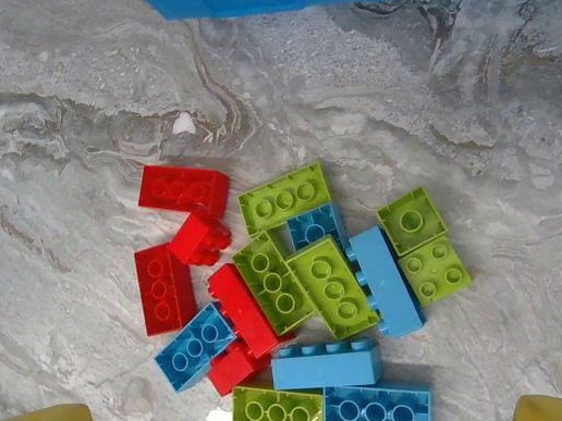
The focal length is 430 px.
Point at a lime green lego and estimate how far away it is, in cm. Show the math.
Pixel: (301, 190)
Edge pixels: (243, 217), (324, 180)
Span in the image = √((324 − 243)² + (217 − 180)²) = 89 px
True span ≈ 6.3 cm
Depth = focal length × true span ÷ span in the image = 430 × 6.3 ÷ 89 = 30.4 cm
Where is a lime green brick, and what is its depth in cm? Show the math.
Pixel: (434, 270)
Edge pixels: (410, 283), (459, 257)
Span in the image = √((459 − 410)² + (283 − 257)²) = 55 px
True span ≈ 3.1 cm
Depth = focal length × true span ÷ span in the image = 430 × 3.1 ÷ 55 = 24.2 cm
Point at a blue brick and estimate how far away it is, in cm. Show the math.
Pixel: (388, 411)
Edge pixels: (324, 408), (430, 416)
Span in the image = √((430 − 324)² + (416 − 408)²) = 106 px
True span ≈ 6.3 cm
Depth = focal length × true span ÷ span in the image = 430 × 6.3 ÷ 106 = 25.6 cm
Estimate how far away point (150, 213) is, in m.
0.343
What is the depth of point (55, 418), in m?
0.082
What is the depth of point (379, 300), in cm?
24.5
